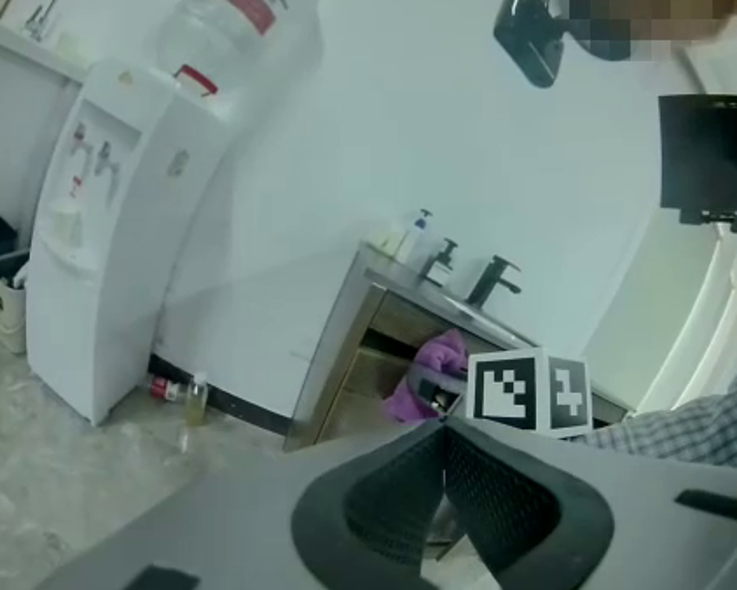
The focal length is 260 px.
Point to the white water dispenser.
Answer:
[114,260]

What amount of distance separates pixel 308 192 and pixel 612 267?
1308mm

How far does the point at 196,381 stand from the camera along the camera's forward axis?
0.801 meters

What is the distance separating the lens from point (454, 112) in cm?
69.2

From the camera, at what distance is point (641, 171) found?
0.751 m

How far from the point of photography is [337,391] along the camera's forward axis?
354mm

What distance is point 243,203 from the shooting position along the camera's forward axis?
75.3 cm

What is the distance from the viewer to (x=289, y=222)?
77.2 cm

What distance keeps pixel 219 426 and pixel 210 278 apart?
0.515 m

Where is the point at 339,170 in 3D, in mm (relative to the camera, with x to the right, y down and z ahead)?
(-94, -361, 737)

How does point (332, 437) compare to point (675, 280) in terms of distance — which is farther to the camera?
point (675, 280)

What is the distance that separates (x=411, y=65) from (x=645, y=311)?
73.59 inches

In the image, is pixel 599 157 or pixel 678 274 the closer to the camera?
pixel 599 157

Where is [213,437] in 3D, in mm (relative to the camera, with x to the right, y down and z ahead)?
(-543, 476, 825)

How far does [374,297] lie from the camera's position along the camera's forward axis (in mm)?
320

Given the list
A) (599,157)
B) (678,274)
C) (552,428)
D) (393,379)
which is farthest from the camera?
(678,274)

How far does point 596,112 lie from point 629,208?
482 millimetres

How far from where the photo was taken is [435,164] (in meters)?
0.736
